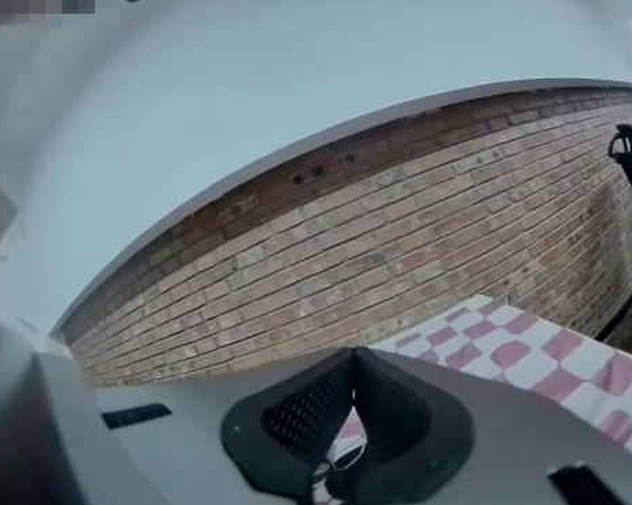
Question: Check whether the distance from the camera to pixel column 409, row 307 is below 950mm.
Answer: yes

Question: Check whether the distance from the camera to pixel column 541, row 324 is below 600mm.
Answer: yes

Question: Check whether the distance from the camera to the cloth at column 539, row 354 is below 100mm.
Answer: no

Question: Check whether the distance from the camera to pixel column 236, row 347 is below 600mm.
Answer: no

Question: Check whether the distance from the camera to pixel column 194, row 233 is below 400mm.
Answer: no

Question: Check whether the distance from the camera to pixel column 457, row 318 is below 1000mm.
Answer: yes

